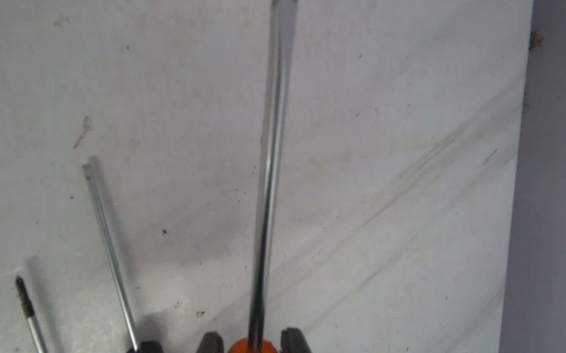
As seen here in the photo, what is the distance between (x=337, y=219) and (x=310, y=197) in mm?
22

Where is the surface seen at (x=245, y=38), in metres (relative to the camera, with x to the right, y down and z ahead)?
(-0.017, -0.056, 0.122)

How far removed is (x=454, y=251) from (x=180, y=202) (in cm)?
18.7

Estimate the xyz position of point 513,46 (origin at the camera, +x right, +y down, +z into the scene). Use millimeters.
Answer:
(148, -78, 202)

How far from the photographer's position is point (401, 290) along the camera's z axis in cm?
18.5

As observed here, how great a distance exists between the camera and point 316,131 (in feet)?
0.470

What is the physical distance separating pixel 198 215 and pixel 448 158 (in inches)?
6.25

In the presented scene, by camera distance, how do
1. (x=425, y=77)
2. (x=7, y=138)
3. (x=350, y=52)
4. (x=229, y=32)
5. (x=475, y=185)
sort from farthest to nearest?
(x=475, y=185) → (x=425, y=77) → (x=350, y=52) → (x=229, y=32) → (x=7, y=138)

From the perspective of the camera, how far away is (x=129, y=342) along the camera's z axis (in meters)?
0.112

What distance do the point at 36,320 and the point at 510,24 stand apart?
296mm

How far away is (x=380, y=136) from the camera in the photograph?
16.2cm

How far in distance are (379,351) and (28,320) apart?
19.1 centimetres

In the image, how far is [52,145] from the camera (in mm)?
93

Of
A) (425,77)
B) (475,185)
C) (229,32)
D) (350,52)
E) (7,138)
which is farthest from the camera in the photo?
(475,185)

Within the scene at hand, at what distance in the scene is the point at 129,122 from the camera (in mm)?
104

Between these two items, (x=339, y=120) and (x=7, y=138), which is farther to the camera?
(x=339, y=120)

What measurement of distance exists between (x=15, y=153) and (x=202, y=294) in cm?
9.1

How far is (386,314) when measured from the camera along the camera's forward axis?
18.1 centimetres

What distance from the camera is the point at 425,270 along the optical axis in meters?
0.192

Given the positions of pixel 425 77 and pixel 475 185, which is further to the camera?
pixel 475 185

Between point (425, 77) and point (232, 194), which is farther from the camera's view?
point (425, 77)

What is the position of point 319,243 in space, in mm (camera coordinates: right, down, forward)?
(19, 34, 151)

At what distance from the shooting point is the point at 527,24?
0.206 meters
